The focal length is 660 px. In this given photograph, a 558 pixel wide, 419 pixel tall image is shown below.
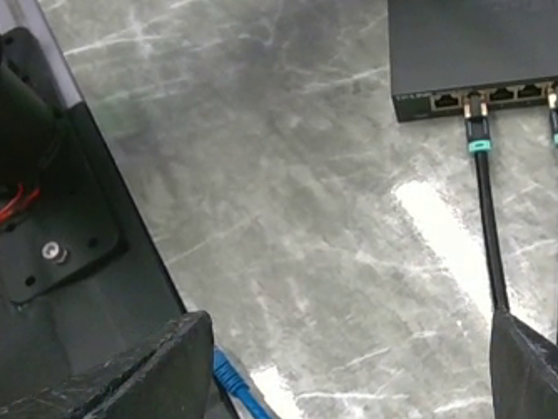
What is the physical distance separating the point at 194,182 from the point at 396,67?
0.132 meters

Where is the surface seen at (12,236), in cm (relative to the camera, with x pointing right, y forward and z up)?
(-15.0, 39.8, -1.6)

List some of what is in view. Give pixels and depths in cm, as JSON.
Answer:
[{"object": "black base rail", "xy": [177, 383], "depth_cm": 12.5}]

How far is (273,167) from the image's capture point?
1.237 feet

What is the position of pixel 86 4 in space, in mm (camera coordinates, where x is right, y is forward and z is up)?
(-132, 486, 142)

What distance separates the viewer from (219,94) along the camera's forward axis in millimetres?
413

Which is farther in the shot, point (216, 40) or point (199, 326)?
point (216, 40)

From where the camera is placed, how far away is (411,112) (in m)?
0.356

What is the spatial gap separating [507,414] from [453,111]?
25.5 centimetres

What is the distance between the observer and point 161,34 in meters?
0.451

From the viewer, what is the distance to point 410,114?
35.8 cm

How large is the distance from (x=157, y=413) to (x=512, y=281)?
0.233 meters

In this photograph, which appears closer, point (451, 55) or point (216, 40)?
point (451, 55)

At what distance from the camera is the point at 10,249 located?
39.4 cm

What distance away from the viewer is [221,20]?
1.445 ft

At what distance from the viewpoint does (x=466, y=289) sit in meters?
0.311

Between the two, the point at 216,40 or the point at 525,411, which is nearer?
the point at 525,411

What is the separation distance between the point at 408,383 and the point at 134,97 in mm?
251
